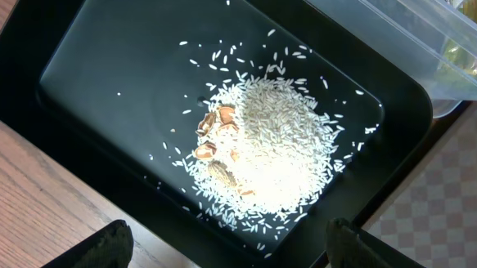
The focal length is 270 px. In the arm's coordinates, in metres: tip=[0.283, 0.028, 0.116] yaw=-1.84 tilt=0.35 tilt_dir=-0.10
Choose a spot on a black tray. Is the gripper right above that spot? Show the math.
Black tray: at (50, 88)
Going straight down, the gripper lands at: (233, 165)
Gap right in the image ≈ -0.158 m
Gap up in the image ≈ 0.061 m
Image right, in the arm's axes = (cos(yaw), sin(yaw)) = (cos(-1.84), sin(-1.84)) = (-0.266, -0.964)
Image up, in the arm's axes = (-sin(yaw), cos(yaw)) = (0.964, -0.266)
Move = gap right × image right + gap up × image up = -0.158 × (-0.266, -0.964) + 0.061 × (0.964, -0.266) = (0.101, 0.136) m
Goal = tip + move = (0.283, 0.028) + (0.101, 0.136) = (0.384, 0.164) m
Distance to move = √(0.101² + 0.136²) = 0.169 m
Lined up (within 0.02 m)? 0.169 ≥ 0.02, so no
